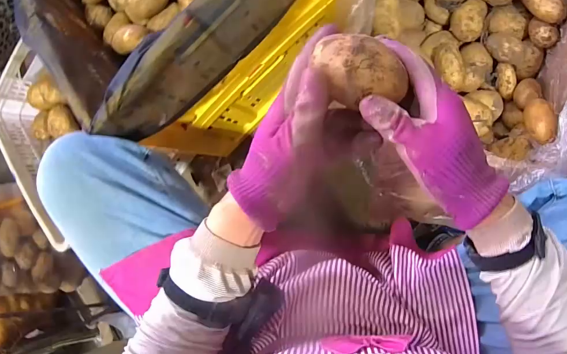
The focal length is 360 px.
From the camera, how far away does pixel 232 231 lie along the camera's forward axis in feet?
0.985

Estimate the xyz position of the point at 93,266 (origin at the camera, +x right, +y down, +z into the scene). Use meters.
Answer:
(-0.222, 0.101, 0.360)

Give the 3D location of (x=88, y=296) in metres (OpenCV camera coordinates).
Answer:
(-0.631, 0.375, 0.968)

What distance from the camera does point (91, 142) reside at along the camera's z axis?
36.8 centimetres

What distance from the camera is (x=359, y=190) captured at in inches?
30.34

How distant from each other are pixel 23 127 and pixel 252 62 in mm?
742

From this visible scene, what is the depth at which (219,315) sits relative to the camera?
1.029 ft

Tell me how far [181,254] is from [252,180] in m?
0.101

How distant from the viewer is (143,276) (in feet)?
1.256

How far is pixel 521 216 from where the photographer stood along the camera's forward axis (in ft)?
0.741

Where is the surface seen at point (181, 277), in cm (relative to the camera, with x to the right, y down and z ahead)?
(-9.1, 8.9, 29.9)

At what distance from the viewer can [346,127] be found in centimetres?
30.7

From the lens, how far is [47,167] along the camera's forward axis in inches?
13.51

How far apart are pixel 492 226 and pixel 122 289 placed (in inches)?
15.31

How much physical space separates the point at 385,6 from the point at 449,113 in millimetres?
405

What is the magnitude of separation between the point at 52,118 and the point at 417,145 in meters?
0.875

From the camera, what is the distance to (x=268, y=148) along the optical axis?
269 mm
